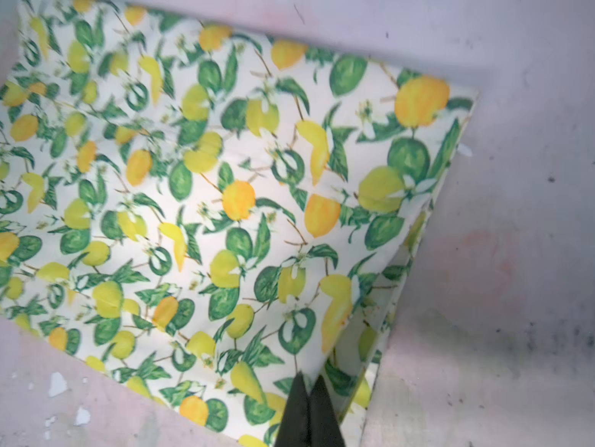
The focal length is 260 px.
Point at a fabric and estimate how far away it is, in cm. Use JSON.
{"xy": [191, 179], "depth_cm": 16.0}
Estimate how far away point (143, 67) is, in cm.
18.0
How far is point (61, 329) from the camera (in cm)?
19.1
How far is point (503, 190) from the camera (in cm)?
13.0
